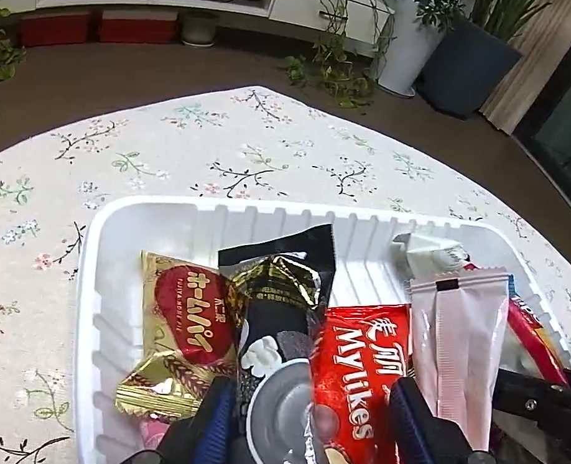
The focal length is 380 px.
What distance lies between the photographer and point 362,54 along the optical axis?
6.449 ft

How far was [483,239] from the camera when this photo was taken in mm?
292

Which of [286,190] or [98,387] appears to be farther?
[286,190]

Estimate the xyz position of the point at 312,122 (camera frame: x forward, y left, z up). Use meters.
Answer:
(0.382, -0.026, 0.112)

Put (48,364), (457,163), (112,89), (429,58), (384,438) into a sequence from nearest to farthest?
(384,438) → (48,364) → (112,89) → (457,163) → (429,58)

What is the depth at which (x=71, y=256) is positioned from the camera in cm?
19.6

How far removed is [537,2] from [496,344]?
2.963 metres

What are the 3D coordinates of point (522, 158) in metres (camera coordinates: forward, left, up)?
(2.340, -1.650, 0.587)

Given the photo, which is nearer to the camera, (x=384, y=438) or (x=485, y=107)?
(x=384, y=438)

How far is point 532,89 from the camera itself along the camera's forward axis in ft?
7.270

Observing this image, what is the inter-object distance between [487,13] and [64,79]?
2.347 meters

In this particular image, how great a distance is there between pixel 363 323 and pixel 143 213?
12.6 centimetres

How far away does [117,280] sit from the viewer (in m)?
0.181

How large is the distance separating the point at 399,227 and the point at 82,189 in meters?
0.214

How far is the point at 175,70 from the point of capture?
145.6cm

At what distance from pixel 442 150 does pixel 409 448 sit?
1926 millimetres

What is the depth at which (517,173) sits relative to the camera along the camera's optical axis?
206.4 centimetres

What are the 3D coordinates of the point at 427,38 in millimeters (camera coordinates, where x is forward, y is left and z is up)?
(1912, -774, 1142)

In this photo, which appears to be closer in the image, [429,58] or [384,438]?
[384,438]

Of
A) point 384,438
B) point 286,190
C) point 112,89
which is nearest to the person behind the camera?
point 384,438

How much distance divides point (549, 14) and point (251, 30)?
205.6 centimetres

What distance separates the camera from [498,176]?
188.5 cm

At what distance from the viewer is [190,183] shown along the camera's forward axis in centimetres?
26.6
